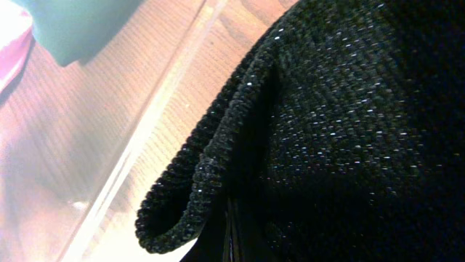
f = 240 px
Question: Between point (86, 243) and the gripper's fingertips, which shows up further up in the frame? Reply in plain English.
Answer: In the frame, the gripper's fingertips appear further up.

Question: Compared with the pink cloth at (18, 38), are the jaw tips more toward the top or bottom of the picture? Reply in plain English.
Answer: The jaw tips are closer to the bottom edge than the pink cloth at (18, 38).

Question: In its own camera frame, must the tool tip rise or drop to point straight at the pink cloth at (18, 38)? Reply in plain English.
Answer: It's up.

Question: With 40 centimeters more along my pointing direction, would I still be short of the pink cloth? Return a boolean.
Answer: False

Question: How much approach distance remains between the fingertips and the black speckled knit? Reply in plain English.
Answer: 4 centimeters from the fingertips.

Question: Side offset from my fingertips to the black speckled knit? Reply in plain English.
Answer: It's 5 centimeters to the right.

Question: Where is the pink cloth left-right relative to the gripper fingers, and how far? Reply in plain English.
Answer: About 19 centimeters to the left, I think.

